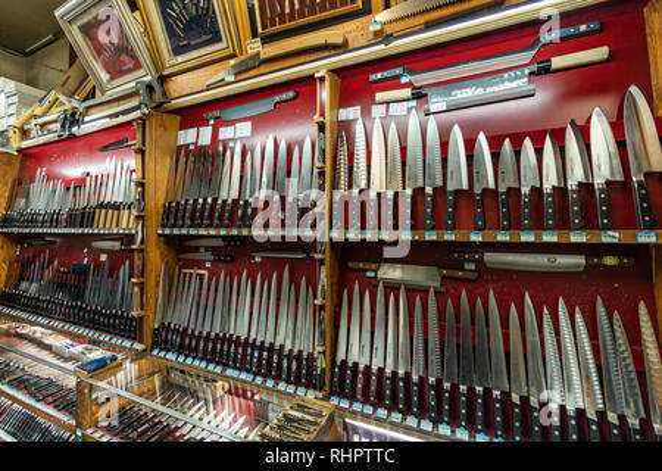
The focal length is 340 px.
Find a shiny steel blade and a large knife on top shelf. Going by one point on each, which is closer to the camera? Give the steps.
Shiny steel blade: at (533, 352), depth ≈ 92.0 cm
Large knife on top shelf: at (493, 84), depth ≈ 102.3 cm
Depths: 92.0 < 102.3
Answer: shiny steel blade
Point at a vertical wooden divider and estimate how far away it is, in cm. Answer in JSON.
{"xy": [155, 206], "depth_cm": 148.7}
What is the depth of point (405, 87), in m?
1.154
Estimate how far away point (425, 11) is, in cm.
104.6
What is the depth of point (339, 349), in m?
1.123
